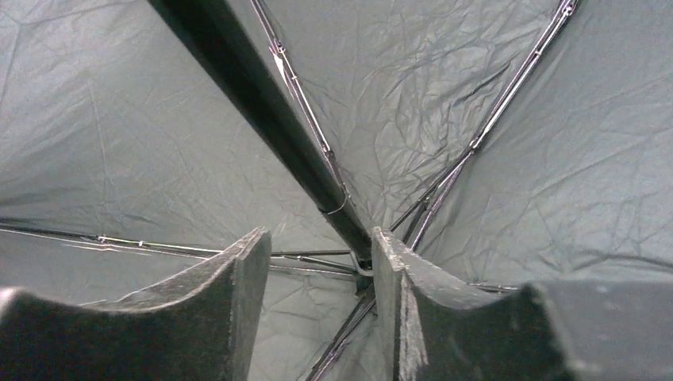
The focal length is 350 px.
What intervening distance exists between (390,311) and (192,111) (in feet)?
1.02

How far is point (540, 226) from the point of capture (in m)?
0.22

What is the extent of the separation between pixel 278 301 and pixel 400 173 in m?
0.13

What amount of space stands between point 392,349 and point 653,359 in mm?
66

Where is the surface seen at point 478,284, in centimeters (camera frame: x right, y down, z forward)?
(9.2, 5.9, 22.3)

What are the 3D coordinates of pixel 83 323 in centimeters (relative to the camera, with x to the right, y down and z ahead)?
(-3.0, 1.5, 4.0)

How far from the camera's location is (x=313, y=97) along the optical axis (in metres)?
0.32

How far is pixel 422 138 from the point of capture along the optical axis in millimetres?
282

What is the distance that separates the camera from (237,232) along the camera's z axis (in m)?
0.27

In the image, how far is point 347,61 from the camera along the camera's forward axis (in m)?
0.33

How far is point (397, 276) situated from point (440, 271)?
1.4 cm

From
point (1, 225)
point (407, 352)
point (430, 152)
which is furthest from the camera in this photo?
point (1, 225)

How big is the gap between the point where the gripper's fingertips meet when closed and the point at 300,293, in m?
0.11

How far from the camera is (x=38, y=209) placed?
0.31m

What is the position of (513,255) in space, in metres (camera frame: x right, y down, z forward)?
(0.117, 0.040, 0.226)

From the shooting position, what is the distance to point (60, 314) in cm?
3.7

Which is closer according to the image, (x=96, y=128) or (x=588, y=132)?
(x=588, y=132)

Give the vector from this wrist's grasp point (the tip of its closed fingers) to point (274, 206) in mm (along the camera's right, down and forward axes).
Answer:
(-41, -7, 124)

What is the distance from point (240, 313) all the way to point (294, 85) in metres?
0.27

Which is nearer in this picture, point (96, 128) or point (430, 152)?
point (430, 152)

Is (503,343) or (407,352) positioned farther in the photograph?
(407,352)

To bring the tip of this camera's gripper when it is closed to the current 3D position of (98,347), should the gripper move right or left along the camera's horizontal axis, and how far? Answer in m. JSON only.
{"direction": "left", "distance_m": 0.022}

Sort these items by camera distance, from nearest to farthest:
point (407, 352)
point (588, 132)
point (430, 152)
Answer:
1. point (407, 352)
2. point (588, 132)
3. point (430, 152)

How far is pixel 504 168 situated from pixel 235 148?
0.22 m

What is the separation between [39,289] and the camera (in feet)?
0.89

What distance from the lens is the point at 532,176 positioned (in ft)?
0.77

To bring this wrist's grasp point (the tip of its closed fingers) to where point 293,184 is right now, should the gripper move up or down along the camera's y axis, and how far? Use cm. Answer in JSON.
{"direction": "up", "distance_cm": 2.5}
